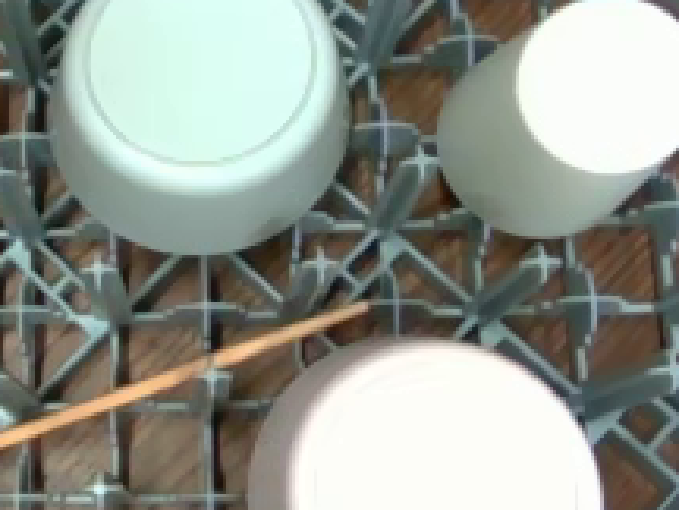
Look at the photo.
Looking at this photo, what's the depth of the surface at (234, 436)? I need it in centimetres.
41.7

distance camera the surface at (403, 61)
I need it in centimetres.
46.5

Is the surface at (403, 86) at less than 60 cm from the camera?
yes

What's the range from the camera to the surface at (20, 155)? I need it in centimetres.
41.7

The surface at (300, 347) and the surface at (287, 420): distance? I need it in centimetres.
8.0

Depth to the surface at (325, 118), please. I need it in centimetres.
37.0

